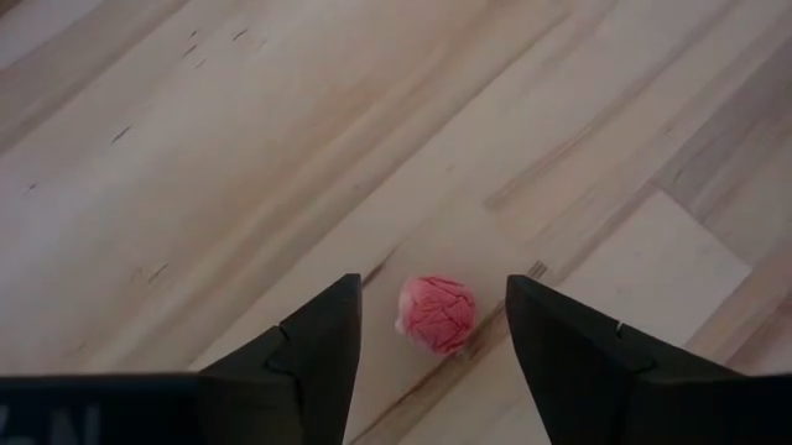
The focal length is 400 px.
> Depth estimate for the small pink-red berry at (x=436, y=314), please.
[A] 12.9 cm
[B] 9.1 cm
A
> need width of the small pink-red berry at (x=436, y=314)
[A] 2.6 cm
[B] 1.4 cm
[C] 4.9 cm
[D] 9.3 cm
A
